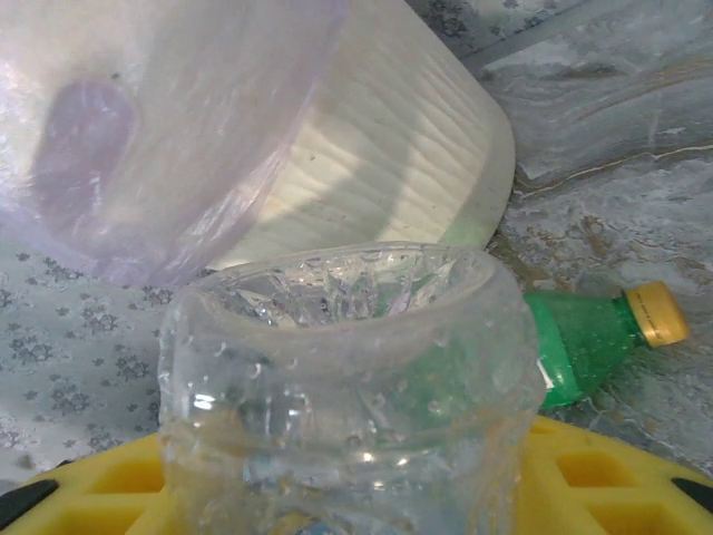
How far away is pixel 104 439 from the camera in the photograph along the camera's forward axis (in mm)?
624

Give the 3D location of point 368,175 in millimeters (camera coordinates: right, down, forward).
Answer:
(6, -53, 248)

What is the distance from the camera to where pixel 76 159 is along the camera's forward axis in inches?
7.06

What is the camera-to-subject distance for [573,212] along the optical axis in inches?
11.19

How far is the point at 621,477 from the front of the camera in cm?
6.6

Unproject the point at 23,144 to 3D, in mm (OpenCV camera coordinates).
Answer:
(-133, -49, 171)

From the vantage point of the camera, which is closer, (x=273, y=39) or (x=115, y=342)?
(x=273, y=39)

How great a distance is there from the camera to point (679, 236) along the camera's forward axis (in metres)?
0.232

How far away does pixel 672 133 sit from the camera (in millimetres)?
251

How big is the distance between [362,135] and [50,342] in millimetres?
572

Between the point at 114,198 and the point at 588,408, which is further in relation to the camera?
the point at 588,408

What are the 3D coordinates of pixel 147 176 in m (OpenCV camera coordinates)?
(-0.093, -0.040, 0.191)

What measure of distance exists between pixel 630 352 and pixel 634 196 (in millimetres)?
93

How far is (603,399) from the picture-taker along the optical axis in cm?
23.6

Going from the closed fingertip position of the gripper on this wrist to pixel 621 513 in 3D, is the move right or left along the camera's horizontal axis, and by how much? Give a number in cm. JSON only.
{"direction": "right", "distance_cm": 3.4}

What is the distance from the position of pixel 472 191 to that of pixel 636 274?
0.367 ft

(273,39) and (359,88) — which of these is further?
(359,88)

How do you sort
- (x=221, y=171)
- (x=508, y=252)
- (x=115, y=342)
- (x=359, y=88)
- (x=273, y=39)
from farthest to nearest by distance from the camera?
(x=115, y=342) → (x=508, y=252) → (x=359, y=88) → (x=221, y=171) → (x=273, y=39)

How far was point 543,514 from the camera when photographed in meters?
0.061

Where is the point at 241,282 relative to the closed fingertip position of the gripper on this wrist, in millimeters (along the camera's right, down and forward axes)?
(-34, -31, 31)

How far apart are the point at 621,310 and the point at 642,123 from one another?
5.16 inches

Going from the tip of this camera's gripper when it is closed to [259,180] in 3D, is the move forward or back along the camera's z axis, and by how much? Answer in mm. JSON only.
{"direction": "forward", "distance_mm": 119}

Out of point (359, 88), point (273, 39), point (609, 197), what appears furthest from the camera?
point (609, 197)

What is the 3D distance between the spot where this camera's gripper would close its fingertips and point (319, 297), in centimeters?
4.8

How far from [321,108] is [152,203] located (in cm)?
9.2

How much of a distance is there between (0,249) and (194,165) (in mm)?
524

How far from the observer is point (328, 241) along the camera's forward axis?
26.7 cm
